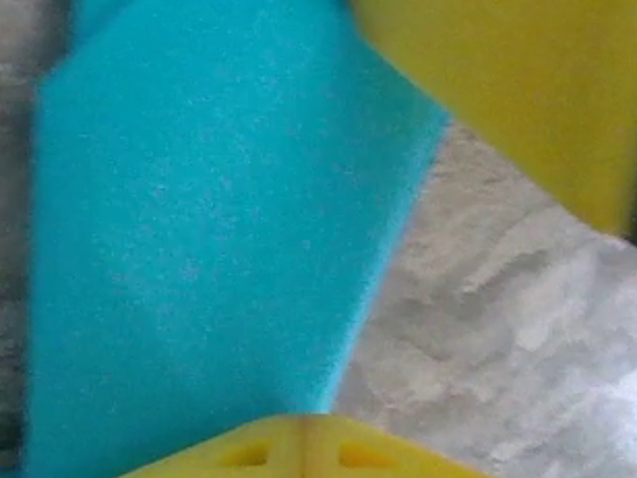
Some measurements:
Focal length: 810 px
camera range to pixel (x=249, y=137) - 8 centimeters
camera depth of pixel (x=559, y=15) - 7 centimeters
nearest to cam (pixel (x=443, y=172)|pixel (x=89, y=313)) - pixel (x=89, y=313)
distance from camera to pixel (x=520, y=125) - 8 centimeters
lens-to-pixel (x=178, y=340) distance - 8 centimeters
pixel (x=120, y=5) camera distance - 7 centimeters
